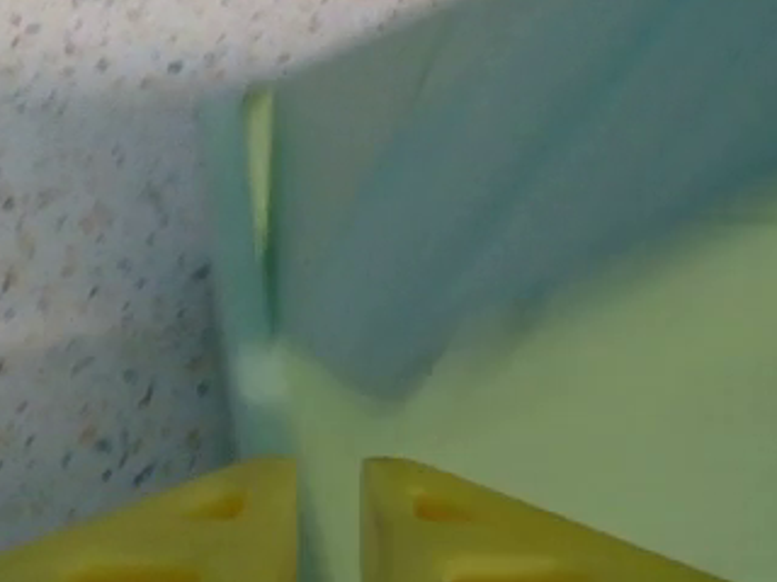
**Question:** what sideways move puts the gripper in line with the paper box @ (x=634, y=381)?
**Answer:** 5.5 centimetres to the right

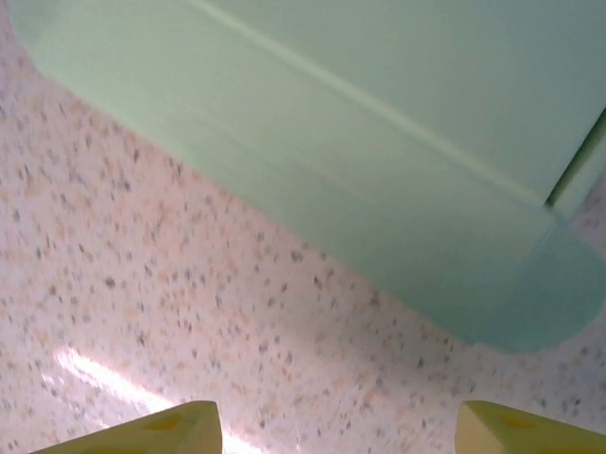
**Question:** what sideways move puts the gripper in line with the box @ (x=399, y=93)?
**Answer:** 1.6 centimetres to the right

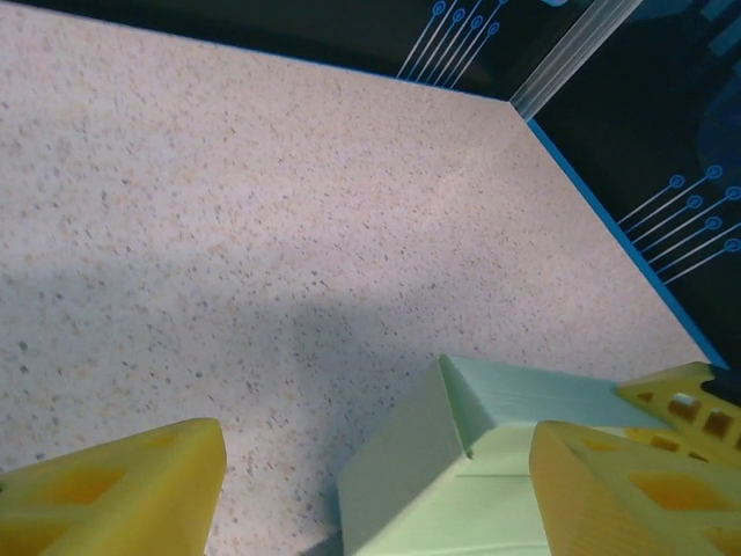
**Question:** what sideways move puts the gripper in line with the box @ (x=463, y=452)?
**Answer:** 2.9 centimetres to the right

